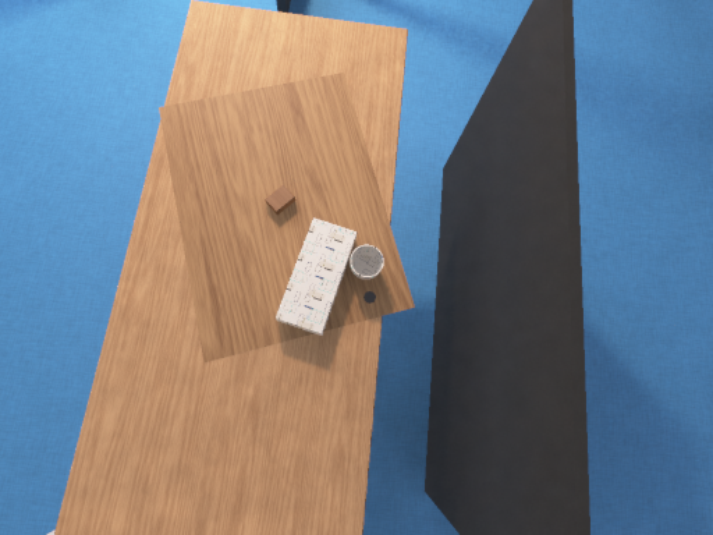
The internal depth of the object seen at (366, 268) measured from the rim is 4.7 cm.
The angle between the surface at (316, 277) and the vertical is 90°.
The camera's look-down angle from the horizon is 75°.
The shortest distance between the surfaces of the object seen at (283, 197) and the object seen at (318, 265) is 6.9 cm.
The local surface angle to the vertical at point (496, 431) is 0°.
